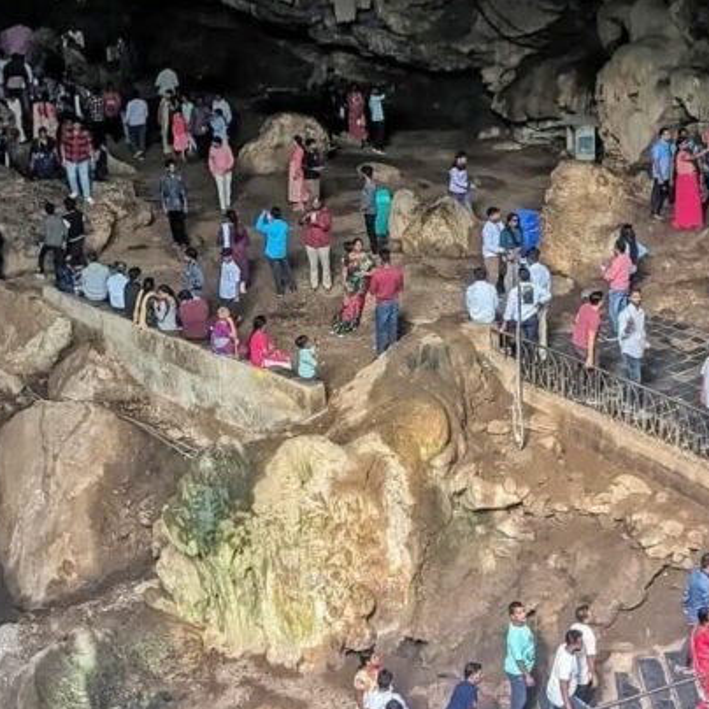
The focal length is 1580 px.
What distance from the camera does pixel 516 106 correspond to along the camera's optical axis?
26.4m

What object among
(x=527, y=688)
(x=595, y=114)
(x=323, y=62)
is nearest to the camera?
(x=527, y=688)

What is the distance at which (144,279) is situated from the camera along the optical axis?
757 inches

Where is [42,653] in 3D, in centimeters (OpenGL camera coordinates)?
(-318, -304, -1642)

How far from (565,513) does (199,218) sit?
8.28 meters

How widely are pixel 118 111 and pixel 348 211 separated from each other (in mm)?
5812

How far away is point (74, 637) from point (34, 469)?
270 cm

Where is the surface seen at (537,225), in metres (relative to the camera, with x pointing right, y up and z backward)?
(2.25, 1.58, -19.36)

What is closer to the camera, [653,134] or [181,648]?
[181,648]

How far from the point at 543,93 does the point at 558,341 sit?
9.10 m

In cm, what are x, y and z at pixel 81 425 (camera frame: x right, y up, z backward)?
(-316, -82, -1841)

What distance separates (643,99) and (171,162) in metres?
7.13

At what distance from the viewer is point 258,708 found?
15.7 m

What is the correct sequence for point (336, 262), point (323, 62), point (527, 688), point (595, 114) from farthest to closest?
1. point (323, 62)
2. point (595, 114)
3. point (336, 262)
4. point (527, 688)

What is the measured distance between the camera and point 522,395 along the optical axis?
16.6 meters

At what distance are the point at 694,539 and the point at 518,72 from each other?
530 inches

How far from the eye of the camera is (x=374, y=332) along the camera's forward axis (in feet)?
59.8

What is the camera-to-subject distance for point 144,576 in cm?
1761

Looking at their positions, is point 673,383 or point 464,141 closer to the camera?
point 673,383

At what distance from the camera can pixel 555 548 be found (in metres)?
15.8

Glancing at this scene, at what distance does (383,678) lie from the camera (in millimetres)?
13162

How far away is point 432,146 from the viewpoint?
2557cm

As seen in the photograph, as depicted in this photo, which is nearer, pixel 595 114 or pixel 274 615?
pixel 274 615
